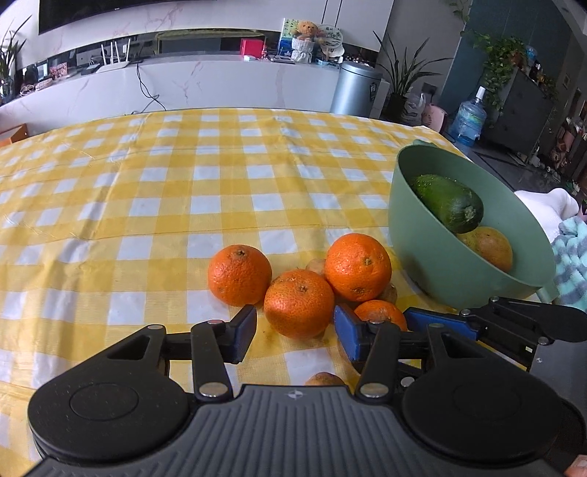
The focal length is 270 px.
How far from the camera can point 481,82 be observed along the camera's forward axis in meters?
1.78

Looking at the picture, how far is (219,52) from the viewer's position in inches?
54.11

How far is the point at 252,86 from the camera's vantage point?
1.40 m

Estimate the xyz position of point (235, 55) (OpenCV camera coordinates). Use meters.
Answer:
(-0.365, -1.162, 1.349)

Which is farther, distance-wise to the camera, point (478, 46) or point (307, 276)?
point (478, 46)

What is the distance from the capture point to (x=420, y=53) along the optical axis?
1.59m

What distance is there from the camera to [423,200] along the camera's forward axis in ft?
0.61

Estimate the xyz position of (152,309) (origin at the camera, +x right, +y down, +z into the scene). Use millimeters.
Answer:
(-102, 46, 174)

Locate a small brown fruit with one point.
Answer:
(323, 380)

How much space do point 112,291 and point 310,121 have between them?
0.41 metres

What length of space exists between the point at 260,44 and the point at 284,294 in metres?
1.74

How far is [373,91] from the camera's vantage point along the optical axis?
4.450 ft

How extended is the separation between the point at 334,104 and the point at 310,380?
1.66m

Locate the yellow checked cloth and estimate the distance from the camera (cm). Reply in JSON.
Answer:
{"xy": [147, 206], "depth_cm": 24.1}

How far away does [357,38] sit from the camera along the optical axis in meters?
1.48

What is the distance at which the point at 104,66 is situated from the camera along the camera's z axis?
107.7cm

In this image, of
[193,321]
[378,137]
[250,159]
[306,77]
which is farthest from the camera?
[306,77]

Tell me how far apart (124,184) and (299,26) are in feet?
5.60

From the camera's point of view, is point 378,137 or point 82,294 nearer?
point 82,294
